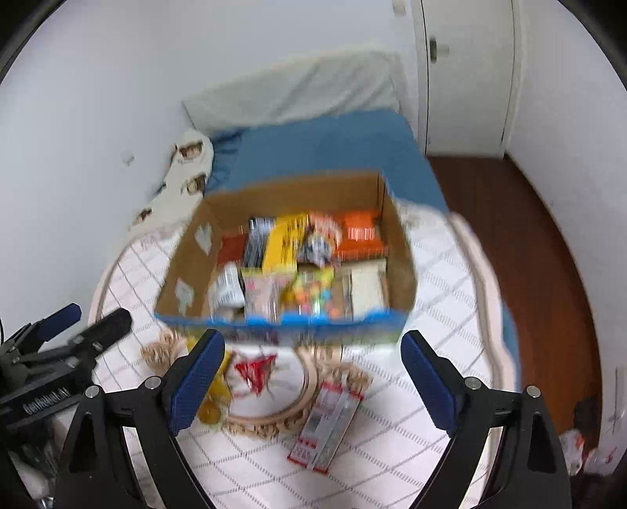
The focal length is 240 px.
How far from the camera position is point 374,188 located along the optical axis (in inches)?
14.94

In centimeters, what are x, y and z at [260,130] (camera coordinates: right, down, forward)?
(-32.8, -86.6, 140.2)

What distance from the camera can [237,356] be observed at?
33.2 cm

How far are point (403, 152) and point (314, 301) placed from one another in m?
1.009

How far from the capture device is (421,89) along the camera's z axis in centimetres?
118.5

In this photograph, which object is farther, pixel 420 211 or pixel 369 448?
pixel 420 211

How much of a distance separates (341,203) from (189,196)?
1023 mm

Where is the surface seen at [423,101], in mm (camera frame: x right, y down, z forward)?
(781, -1114, 1264)

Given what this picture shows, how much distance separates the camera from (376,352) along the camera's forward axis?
302 millimetres

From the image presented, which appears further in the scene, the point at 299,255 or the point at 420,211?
the point at 420,211

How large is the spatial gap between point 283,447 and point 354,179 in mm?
417

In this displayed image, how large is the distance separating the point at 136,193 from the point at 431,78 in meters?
1.927

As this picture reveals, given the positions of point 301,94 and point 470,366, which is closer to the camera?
point 470,366

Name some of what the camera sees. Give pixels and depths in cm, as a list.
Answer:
- ornate beige tray (274, 423): 27.9 cm
- cardboard box (188, 251): 36.9 cm
- red-and-white packet (255, 370): 29.4 cm
- flat red-edged packet (327, 427): 26.5 cm

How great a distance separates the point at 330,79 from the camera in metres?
1.175

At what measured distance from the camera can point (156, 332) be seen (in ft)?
1.185

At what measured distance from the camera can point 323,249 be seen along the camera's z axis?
0.378 metres

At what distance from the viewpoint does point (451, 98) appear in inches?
46.85
